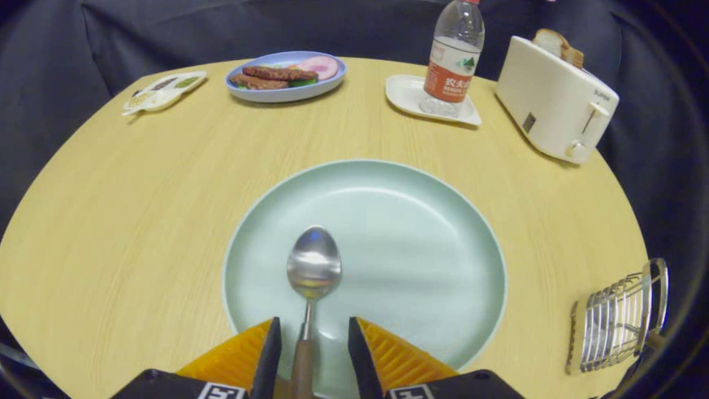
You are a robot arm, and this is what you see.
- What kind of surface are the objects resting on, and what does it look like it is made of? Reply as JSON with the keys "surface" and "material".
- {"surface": "table", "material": "light wood"}
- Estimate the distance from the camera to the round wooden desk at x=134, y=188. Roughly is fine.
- Roughly 0.22 m from the viewpoint.
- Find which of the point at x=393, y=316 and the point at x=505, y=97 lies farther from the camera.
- The point at x=505, y=97, by depth.
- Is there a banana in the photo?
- No, there is no banana in the photo.
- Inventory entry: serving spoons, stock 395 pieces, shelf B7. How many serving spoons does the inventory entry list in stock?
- The entry lists 395 pieces in stock.
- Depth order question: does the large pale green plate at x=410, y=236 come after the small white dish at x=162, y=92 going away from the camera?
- No.
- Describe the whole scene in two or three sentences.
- A gripper with orange fingers is positioned over a spoon that rests on a large pale green plate. Around the plate are a dish of food, a plastic bottle on a small white dish, a white toaster with bread in it, and a metal wire holder. Everything sits on a light wooden table with dark fabric around it.
